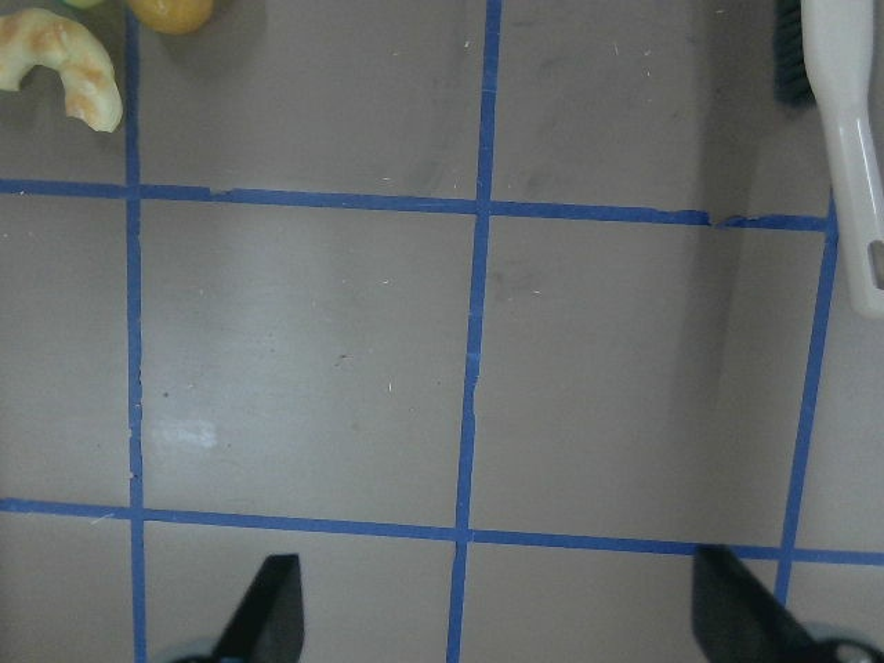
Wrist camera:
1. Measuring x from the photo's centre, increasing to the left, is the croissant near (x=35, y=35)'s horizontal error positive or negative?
Positive
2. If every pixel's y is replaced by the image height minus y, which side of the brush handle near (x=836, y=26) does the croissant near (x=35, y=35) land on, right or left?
Left
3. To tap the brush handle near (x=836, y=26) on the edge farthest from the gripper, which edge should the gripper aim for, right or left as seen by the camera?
Right
